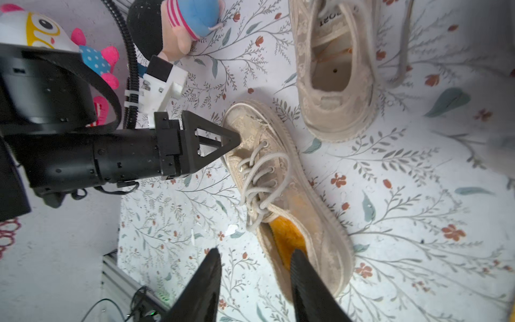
Query: If this photo were mirrored horizontally, on which side of the fuzzy orange insole would the gripper appear, left or right?
Result: right
Query: In standard image coordinates, where y grows downward, which of the shoelace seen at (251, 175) or the fuzzy orange insole has the larger y value?
Result: the fuzzy orange insole
Query: Viewing this photo on a small screen that starts at the top and scrolls down, which of the shoelace or the fuzzy orange insole comes into view first?
Result: the shoelace
Query: If someone wants the gripper to touch the fuzzy orange insole, which way, right or left, should they move it in the camera's view?
Result: right
